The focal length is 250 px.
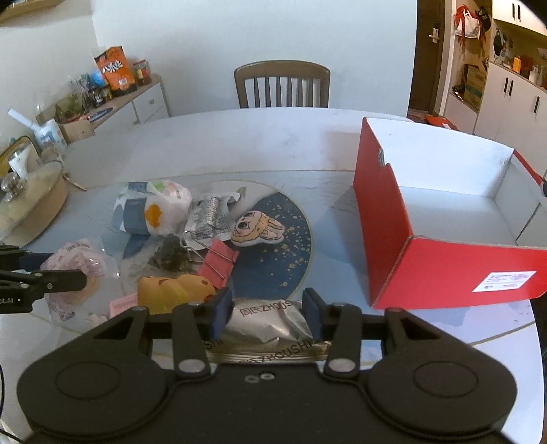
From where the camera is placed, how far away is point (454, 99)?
1.958 meters

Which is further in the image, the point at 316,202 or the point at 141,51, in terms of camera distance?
the point at 141,51

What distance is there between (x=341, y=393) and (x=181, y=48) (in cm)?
139.2

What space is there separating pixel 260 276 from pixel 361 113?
507 mm

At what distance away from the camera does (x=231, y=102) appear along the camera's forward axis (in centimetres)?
119.3

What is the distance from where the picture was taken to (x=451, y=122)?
7.073 feet

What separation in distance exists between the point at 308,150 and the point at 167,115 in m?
1.121

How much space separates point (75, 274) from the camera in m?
0.155

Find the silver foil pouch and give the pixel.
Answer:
[269, 319]

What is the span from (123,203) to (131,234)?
0.150 feet

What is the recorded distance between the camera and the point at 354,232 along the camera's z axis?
0.302 m

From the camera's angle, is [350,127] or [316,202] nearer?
[316,202]

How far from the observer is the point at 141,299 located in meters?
0.208

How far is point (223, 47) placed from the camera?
3.162 ft

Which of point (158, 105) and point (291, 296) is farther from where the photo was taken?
point (158, 105)

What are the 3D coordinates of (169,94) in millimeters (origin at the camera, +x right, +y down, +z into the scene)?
(-535, -749, 1149)

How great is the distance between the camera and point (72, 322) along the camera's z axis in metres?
0.234

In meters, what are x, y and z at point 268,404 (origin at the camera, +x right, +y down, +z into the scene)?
(0.000, 0.036, 0.045)
